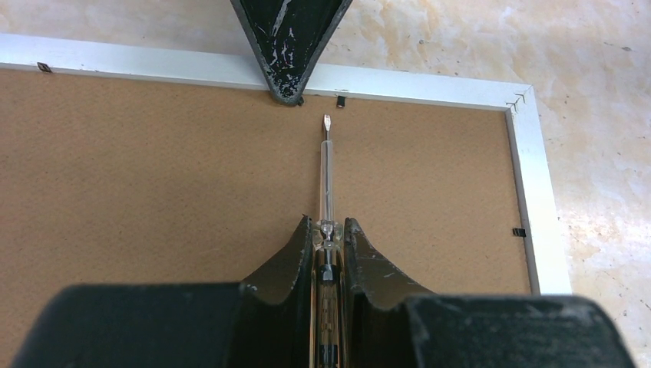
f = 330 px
the point at (391, 211) camera depth (cm)	17.4
camera-to-small black clip at (342, 100) distance (cm)	18.6
farthest of the thin screwdriver at (327, 172) and the point at (563, 67)	point at (563, 67)
the point at (190, 140) distance from viewpoint (cm)	16.9
